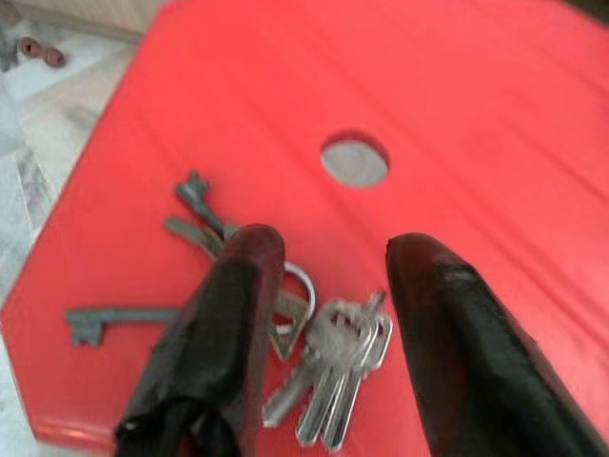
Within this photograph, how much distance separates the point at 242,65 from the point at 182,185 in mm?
77

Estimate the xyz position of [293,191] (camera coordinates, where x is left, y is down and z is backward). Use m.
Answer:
(0.005, -0.013, -0.162)

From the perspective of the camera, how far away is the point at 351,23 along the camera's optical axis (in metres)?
0.21

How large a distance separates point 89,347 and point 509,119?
0.651 ft

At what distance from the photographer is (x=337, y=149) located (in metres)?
0.17

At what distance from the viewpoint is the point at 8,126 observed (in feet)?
2.51

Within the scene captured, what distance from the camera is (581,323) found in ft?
0.44

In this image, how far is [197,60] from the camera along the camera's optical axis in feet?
0.65

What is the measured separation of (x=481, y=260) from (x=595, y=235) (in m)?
0.05

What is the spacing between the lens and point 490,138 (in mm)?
170

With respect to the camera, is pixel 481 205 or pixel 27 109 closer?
pixel 481 205

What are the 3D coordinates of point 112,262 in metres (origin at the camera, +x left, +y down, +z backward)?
(0.076, 0.016, -0.151)

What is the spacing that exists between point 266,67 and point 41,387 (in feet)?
0.55

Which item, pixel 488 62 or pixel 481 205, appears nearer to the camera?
pixel 481 205

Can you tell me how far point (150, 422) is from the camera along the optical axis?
0.243ft

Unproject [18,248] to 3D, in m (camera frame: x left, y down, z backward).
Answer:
(0.486, 0.043, -0.644)

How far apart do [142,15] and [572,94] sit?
740mm

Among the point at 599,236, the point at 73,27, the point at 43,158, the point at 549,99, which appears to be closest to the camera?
the point at 599,236

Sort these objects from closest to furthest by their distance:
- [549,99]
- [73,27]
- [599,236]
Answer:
[599,236] < [549,99] < [73,27]

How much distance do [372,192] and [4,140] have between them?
871 mm

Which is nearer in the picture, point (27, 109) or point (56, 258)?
point (56, 258)

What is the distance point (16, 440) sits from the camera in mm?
514

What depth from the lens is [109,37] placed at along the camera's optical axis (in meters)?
0.85
